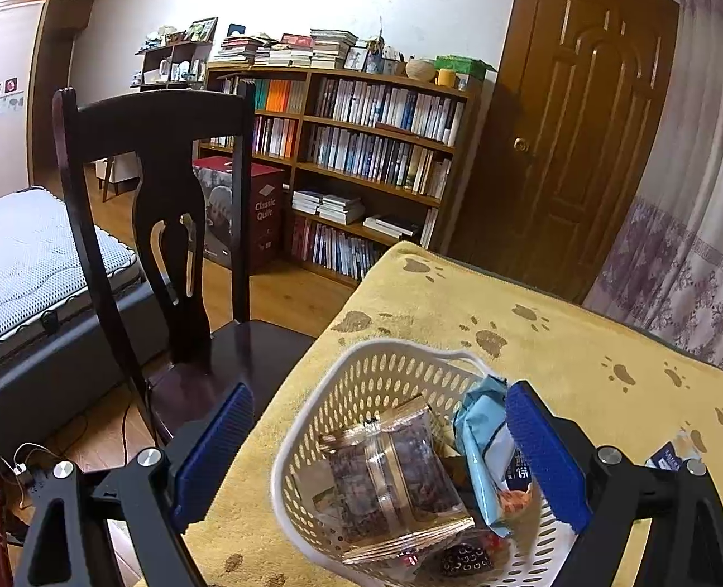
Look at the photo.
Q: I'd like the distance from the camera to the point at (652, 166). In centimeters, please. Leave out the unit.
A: 97.0
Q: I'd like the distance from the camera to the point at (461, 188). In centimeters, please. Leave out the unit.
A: 160.5
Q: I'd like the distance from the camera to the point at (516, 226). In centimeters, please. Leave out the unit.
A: 158.7
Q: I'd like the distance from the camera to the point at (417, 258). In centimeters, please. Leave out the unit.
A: 49.2
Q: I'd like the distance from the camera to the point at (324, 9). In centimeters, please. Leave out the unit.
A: 146.3
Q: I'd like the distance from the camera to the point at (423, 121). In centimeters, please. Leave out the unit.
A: 141.4
